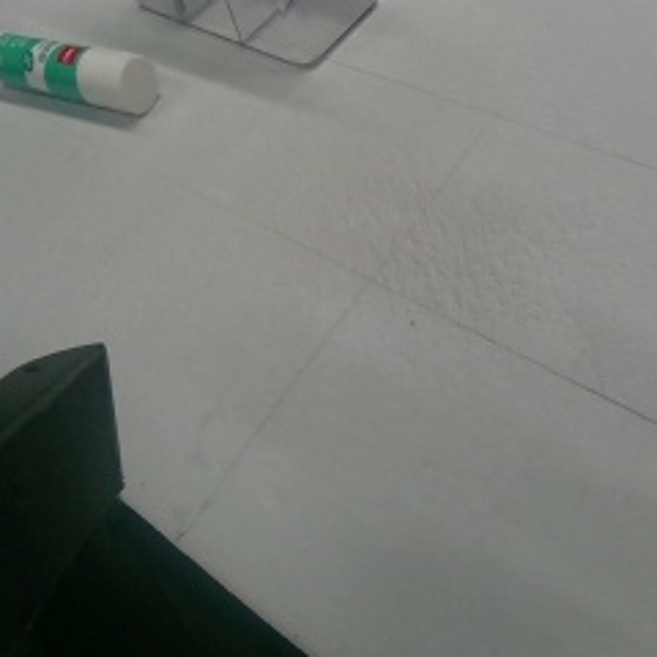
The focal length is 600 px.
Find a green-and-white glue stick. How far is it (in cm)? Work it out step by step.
Position in the image: (97, 75)
Edges: (59, 97), (71, 44)
Span in the image = sqrt((71 - 59)**2 + (97 - 44)**2) = 54 px
Physical span ~ 2.5 cm
Distance = focal length * physical span / span in the image = 600 * 2.5 / 54 = 27.8 cm
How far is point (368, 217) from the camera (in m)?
0.232
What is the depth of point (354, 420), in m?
0.194
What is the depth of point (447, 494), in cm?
17.9
